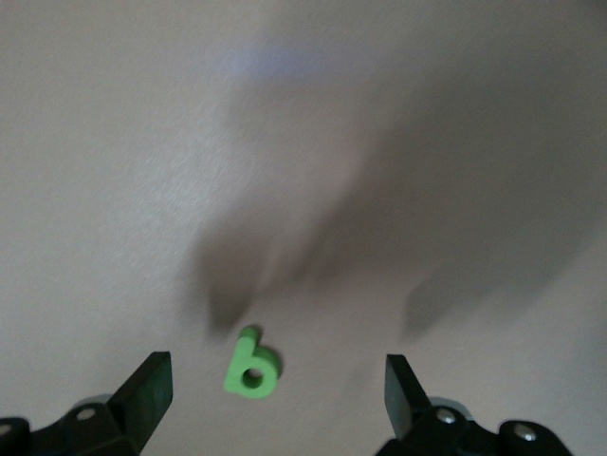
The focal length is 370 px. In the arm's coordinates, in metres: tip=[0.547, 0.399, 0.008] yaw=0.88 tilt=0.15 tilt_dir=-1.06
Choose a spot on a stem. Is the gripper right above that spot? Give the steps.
Stem: at (251, 367)
Where the gripper would land: (285, 344)
Error right in the image ≈ -0.015 m
Error up in the image ≈ -0.007 m
Image right, in the arm's axes = (cos(yaw), sin(yaw)) = (cos(0.88), sin(0.88)) = (0.637, 0.771)
Image up, in the arm's axes = (-sin(yaw), cos(yaw)) = (-0.771, 0.637)
Move = error right * image right + error up * image up = -0.015 * (0.637, 0.771) + (-0.007) * (-0.771, 0.637) = (-0.004, -0.016) m
Target = tip + move = (0.547, 0.399) + (-0.004, -0.016) = (0.543, 0.383) m
Length of the move = sqrt((-0.004)^2 + (-0.016)^2) = 0.016 m
Lined up (within 0.02 m)? 0.016 < 0.02, so yes
